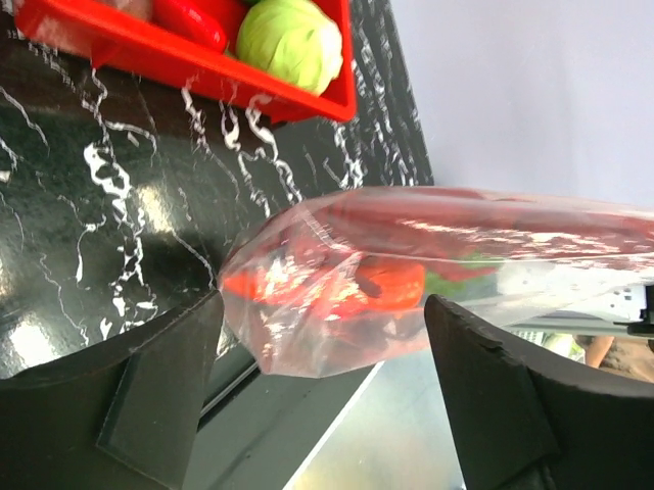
Query: Is point (365, 234) at less than 5.1 inches from the camera? True or false?
Result: false
Query: Find out if point (467, 252) is farther than 20 inches from the camera
True or false?
Result: false
Query: Is point (281, 426) further back in the scene than point (496, 461)? True or false?
Result: true
Query: Point (137, 352) is how far from the camera? Round it. Spell it out.
Result: three inches
Query: the depth at point (357, 241)? Round it. Spell it out.
Result: seven inches
Query: How far away does point (543, 472) sit from the point where this was shot? Round it. Spell it out.
Result: three inches
